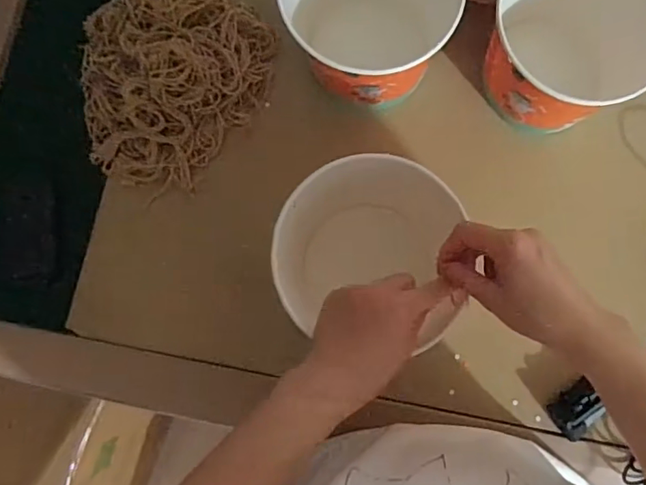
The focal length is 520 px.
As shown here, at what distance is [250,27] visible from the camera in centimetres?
55.1

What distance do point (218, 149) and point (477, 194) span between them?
0.281m

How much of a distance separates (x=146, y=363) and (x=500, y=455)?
1.125ft

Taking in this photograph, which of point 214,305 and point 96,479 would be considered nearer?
point 214,305

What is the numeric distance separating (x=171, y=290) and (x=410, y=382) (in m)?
0.258

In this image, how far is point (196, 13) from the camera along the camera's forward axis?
0.534 metres

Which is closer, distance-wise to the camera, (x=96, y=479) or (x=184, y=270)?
(x=184, y=270)

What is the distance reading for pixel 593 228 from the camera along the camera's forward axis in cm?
54.3

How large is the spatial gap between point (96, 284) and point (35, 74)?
0.249 metres

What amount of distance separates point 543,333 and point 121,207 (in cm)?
42.6

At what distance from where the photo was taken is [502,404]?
1.718 feet

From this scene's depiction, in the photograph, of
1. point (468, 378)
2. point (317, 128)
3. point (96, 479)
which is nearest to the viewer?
point (468, 378)

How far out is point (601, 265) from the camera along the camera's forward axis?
537mm

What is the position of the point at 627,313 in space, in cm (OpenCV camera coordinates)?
(32.5, 7.5, 52.2)

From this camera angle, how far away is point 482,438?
437 mm

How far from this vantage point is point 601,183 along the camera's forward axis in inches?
21.29

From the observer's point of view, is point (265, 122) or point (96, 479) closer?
point (265, 122)

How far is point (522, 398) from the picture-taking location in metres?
0.524

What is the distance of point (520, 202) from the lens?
0.561 metres

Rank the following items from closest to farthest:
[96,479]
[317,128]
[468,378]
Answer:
[468,378] < [317,128] < [96,479]

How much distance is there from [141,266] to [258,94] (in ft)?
0.699

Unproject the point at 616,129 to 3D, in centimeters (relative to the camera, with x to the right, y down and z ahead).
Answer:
(32.6, -12.6, 54.3)

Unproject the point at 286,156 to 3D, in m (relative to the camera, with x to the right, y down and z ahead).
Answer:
(-0.038, -0.096, 0.589)
